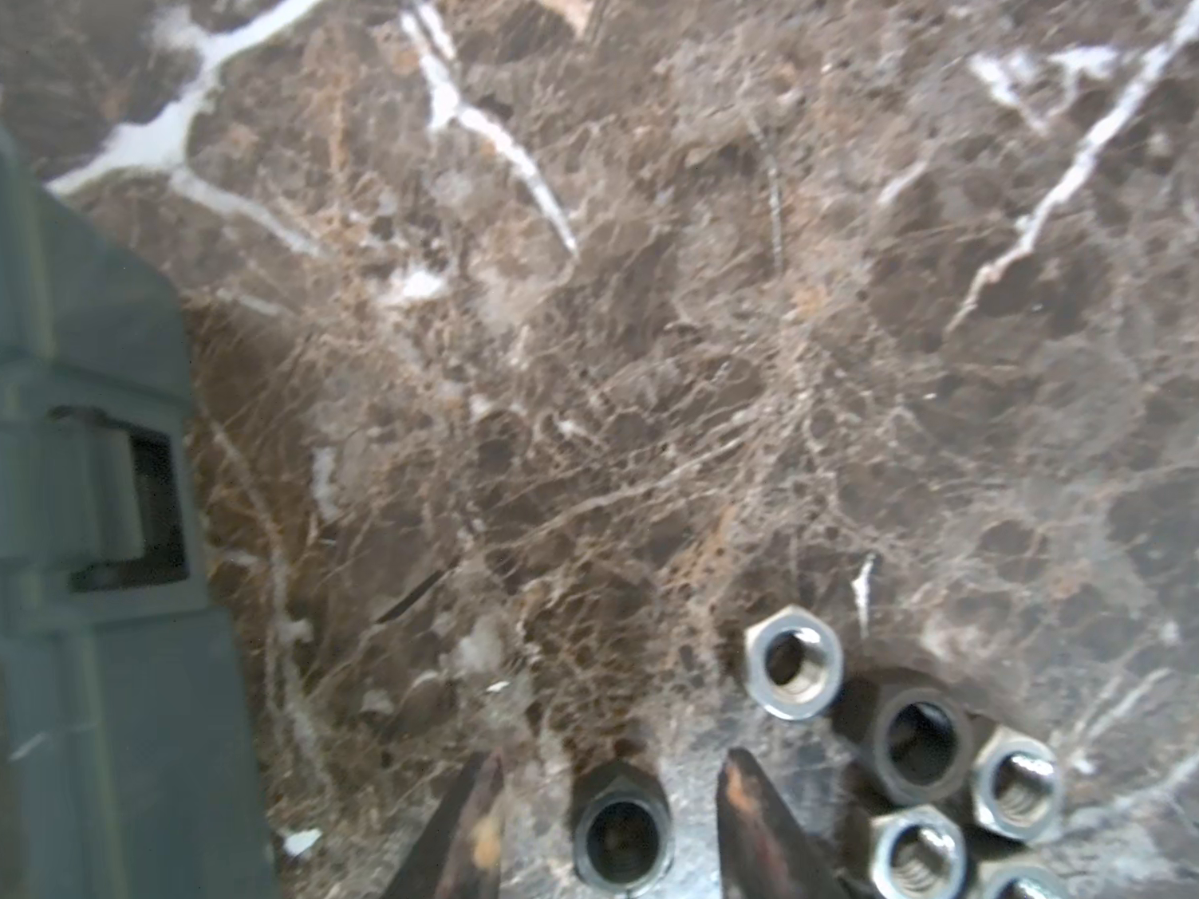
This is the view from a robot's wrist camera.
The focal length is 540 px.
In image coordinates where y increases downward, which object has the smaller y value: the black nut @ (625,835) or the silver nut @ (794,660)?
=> the silver nut
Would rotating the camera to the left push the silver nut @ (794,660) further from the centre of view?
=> yes
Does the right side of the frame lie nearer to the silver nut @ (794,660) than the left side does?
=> yes
